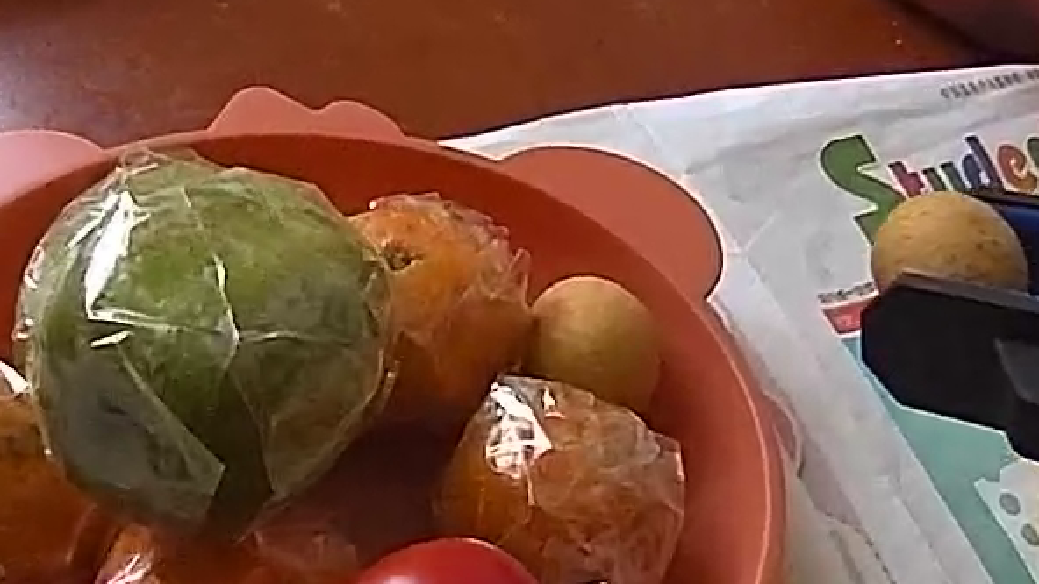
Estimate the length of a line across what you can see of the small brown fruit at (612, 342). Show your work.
True size ≈ 2.4 cm
Edge pixels: (532, 315), (662, 359)
Apparent size = √((662 - 532)² + (359 - 315)²) = 137 px
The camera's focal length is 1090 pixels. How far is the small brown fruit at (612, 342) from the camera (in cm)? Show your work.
Distance = focal length · true size / apparent size = 1090 · 2.4 / 137 = 19.1 cm
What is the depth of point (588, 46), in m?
0.279
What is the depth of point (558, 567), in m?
0.155
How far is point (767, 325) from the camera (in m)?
0.224
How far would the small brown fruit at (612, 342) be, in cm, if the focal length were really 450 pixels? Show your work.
Distance = focal length · true size / apparent size = 450 · 2.4 / 137 = 7.9 cm
